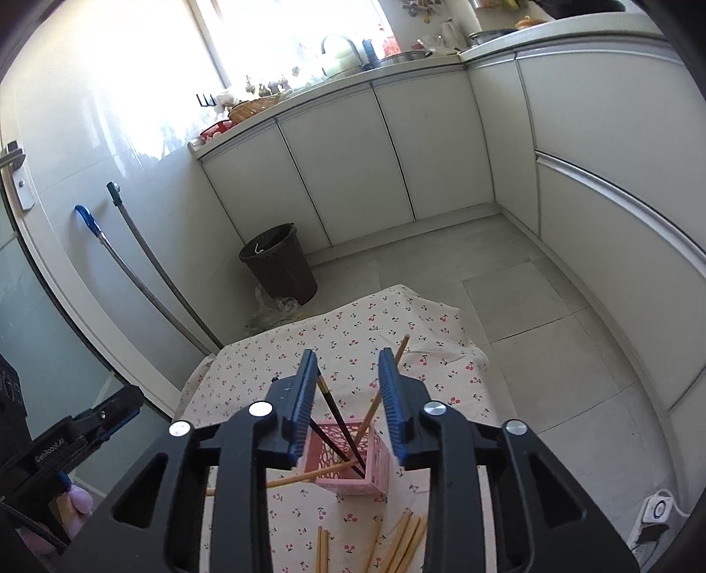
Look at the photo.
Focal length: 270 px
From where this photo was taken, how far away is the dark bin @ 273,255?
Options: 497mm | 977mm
977mm
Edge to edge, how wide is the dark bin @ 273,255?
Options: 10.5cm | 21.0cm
21.0cm
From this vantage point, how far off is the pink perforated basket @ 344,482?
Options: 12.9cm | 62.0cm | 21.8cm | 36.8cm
21.8cm
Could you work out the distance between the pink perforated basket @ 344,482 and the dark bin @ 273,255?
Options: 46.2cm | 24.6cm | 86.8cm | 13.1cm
86.8cm
